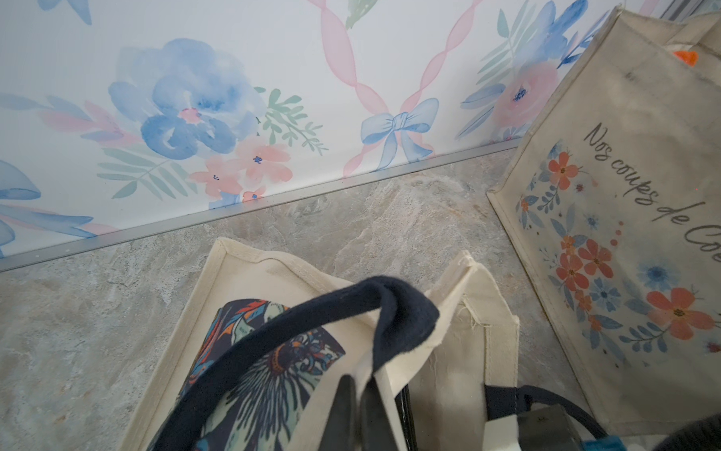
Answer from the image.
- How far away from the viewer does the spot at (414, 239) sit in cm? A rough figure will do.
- It's roughly 42 cm from the lens.
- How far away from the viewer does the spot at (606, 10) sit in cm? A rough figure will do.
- It's roughly 45 cm from the lens.
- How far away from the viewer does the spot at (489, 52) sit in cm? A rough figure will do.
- It's roughly 42 cm from the lens.
